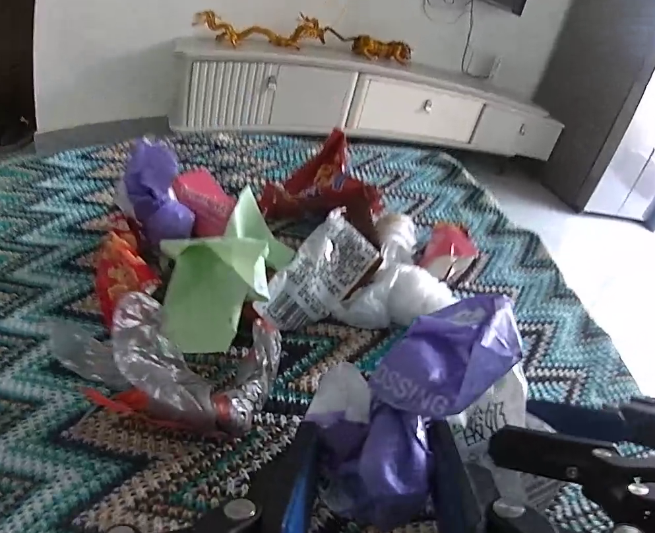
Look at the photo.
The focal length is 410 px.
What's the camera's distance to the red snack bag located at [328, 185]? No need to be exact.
Approximately 272 millimeters.
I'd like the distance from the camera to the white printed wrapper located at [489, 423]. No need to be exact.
I'd say 148 millimeters.
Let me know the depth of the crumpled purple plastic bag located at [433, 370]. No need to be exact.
The depth is 100 millimeters.
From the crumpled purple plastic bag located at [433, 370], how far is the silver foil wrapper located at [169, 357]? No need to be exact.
Just about 116 millimeters.
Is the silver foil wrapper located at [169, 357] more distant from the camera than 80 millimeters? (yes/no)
yes
